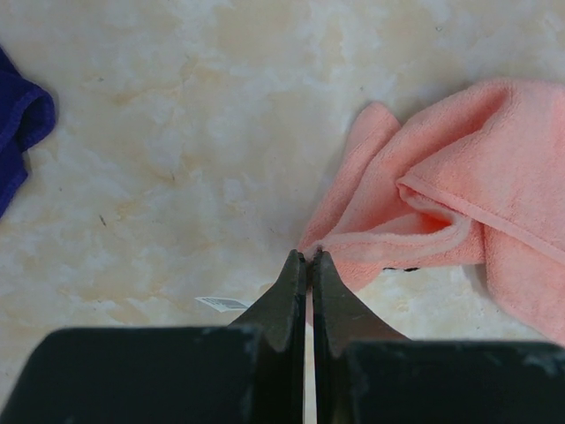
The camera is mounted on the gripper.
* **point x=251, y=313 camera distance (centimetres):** 8.9
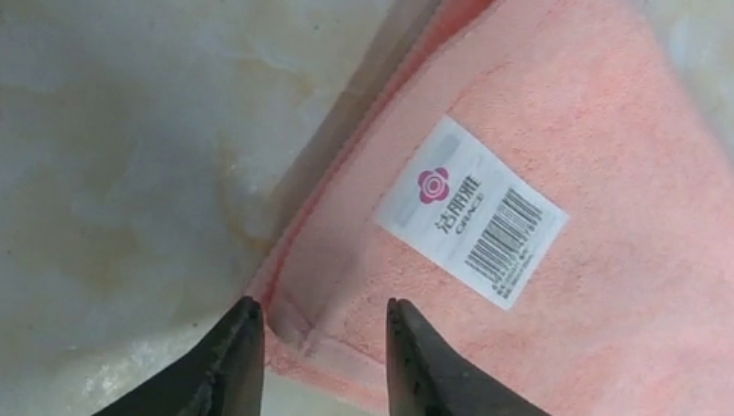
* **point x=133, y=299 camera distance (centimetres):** 14.0
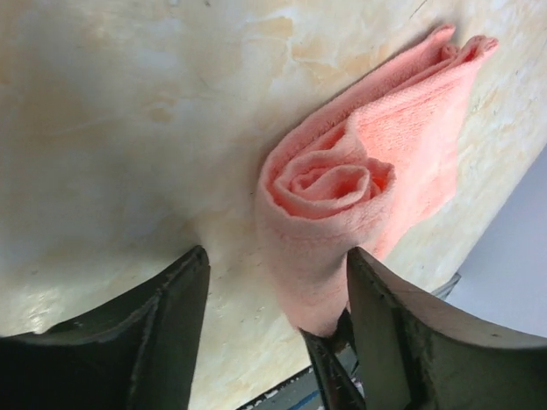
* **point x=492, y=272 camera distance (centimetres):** 74.8
